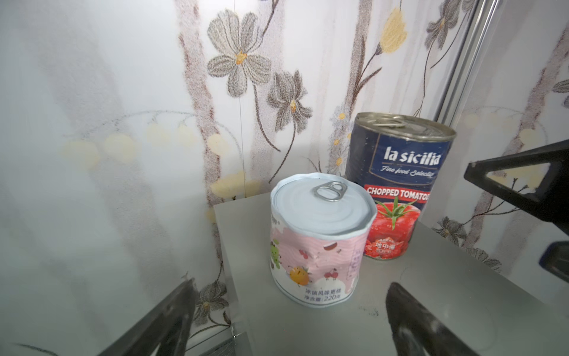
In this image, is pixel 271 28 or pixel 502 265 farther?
pixel 502 265

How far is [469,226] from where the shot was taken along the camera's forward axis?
59.8 cm

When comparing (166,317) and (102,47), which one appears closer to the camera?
(166,317)

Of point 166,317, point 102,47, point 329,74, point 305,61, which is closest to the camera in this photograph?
point 166,317

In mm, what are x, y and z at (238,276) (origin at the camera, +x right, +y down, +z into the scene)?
(-41, 74, 157)

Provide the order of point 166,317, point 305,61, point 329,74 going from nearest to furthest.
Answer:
point 166,317 < point 305,61 < point 329,74

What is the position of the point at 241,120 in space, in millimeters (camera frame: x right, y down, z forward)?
(-78, -82, 318)

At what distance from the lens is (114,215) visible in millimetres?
273

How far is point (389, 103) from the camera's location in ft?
1.60

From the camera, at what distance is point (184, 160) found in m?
0.29

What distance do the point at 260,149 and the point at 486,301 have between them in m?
0.32

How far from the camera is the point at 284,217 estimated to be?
0.12 meters

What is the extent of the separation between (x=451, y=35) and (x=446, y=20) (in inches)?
2.06

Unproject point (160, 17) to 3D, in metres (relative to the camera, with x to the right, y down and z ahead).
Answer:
(-0.148, -0.167, 0.225)

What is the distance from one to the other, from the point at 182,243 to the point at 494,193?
0.42 meters

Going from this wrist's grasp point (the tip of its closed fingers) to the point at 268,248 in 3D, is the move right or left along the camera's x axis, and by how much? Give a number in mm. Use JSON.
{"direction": "left", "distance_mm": 20}

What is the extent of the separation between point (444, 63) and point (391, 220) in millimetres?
585

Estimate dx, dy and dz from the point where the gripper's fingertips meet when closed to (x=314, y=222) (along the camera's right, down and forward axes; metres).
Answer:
(0.015, -0.024, 0.029)

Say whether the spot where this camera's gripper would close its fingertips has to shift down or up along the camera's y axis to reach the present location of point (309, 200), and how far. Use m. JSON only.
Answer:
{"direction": "up", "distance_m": 0.034}

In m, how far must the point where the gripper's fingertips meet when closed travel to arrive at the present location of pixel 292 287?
0.05

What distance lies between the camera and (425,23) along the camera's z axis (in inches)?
17.38

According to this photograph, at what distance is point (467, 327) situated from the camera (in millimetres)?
134

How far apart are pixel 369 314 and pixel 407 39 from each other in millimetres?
513

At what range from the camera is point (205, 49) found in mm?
258

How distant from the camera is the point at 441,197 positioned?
2.143 ft

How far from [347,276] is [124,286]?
369 millimetres

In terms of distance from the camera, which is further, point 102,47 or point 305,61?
point 305,61
